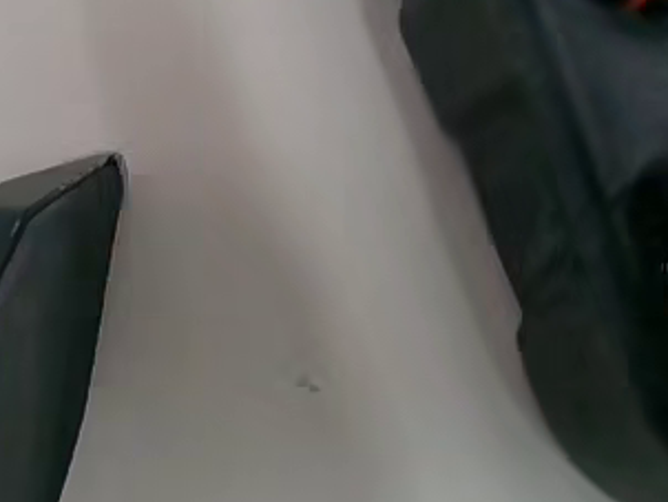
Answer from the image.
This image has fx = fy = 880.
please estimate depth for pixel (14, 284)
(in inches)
Pixel (14, 284) sits about 2.8 in away.
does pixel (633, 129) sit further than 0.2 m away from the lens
No
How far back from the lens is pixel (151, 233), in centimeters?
Roughly 10.1 cm from the viewpoint.
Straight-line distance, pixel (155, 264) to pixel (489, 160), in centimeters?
Just about 4.1 cm.
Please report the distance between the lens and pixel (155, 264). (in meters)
That's 0.100 m.
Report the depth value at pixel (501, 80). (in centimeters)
Pixel (501, 80) sits about 9.8 cm away.
